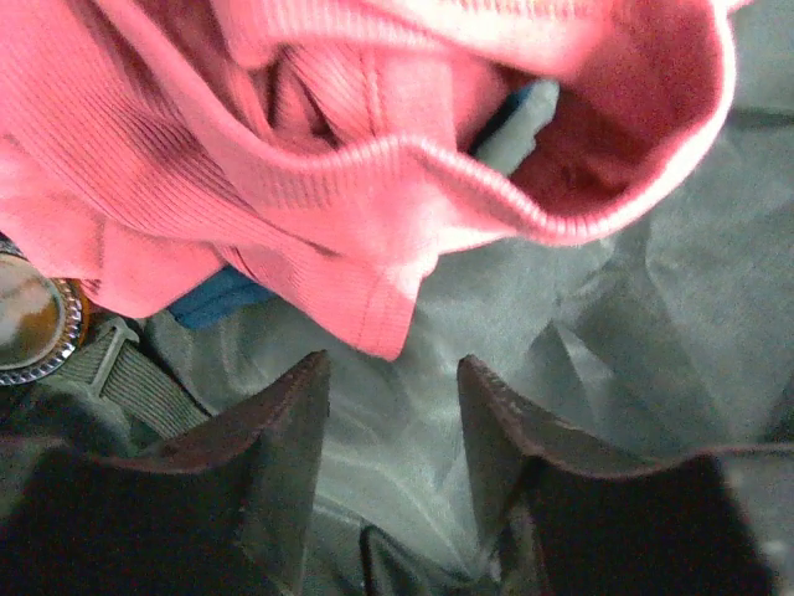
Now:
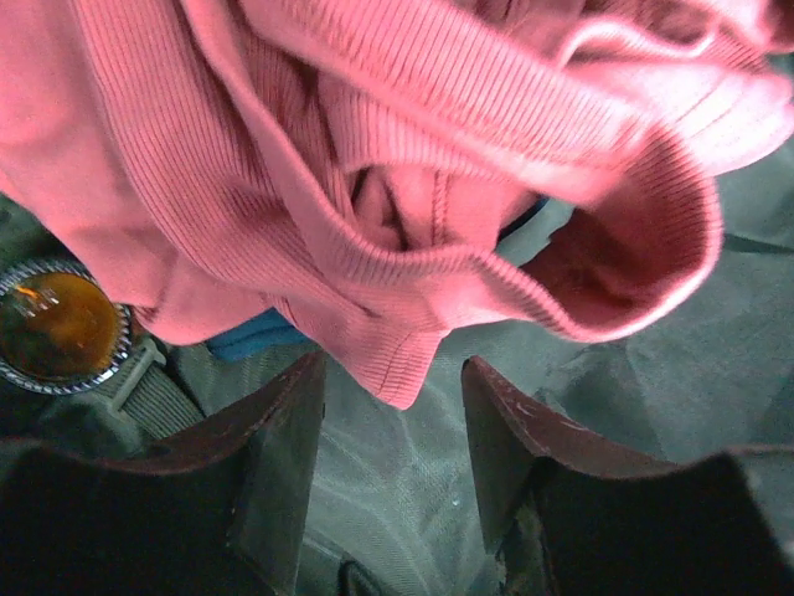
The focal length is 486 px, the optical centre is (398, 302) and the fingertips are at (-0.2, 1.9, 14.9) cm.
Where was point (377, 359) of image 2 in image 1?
[348, 305]
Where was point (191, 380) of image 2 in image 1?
[168, 355]
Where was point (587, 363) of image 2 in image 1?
[602, 285]
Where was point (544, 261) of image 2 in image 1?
[529, 168]
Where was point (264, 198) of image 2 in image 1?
[171, 123]
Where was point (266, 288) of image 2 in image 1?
[201, 237]
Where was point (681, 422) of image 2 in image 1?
[717, 339]
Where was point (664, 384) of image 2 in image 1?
[693, 298]
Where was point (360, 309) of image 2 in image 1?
[308, 246]
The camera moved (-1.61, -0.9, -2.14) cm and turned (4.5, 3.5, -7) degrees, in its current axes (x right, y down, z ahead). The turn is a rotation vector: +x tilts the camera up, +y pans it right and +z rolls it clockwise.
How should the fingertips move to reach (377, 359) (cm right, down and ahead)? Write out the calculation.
Match in image 1: (348, 305)
Lens distortion: small
Corrected for the turn = (348, 305) rotated by (-4.5, -3.5, 7) degrees = (315, 335)
Parallax in x = 315 − 377 = -62 px
Pixels from centre = 315 − 398 = -83 px
Depth = (focal length × move right − pixels from centre × move ahead) / parallax = (486 × (-1.61) − (-83) × (-2.14)) / (-62) = (-782.46 − 177.62) / (-62) = -960.08 / (-62) = 15.5 cm
Right of the camera = (x − centre x) × depth / focal length = (377 − 398) × 15.5 / 486 = -0.7 cm
Down from the camera = (y − centre y) × depth / focal length = (359 − 302) × 15.5 / 486 = 1.8 cm
Offset = (right, down, depth) − fingertips = (-0.7, 1.8, 15.5) − (-0.2, 1.9, 14.9) = (-0.5, -0.1, 0.6) cm
Would the fingertips close on that exact spot? yes
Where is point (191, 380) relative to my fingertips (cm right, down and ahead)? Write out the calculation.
Match in image 1: (168, 355)
Lens distortion: small
Corrected for the turn = (168, 355) rotated by (-4.5, -3.5, 7) degrees = (121, 365)
Parallax in x = 121 − 191 = -70 px
Pixels from centre = 121 − 398 = -277 px
Depth = (focal length × move right − pixels from centre × move ahead) / parallax = (486 × (-1.61) − (-277) × (-2.14)) / (-70) = (-782.46 − 592.78) / (-70) = -1375.24 / (-70) = 19.6 cm
Right of the camera = (x − centre x) × depth / focal length = (191 − 398) × 19.6 / 486 = -8.3 cm
Down from the camera = (y − centre y) × depth / focal length = (380 − 302) × 19.6 / 486 = 3.1 cm
Offset = (right, down, depth) − fingertips = (-8.3, 3.1, 19.6) − (-0.2, 1.9, 14.9) = (-8.1, 1.2, 4.7) cm
Would the fingertips close on that exact spot? no
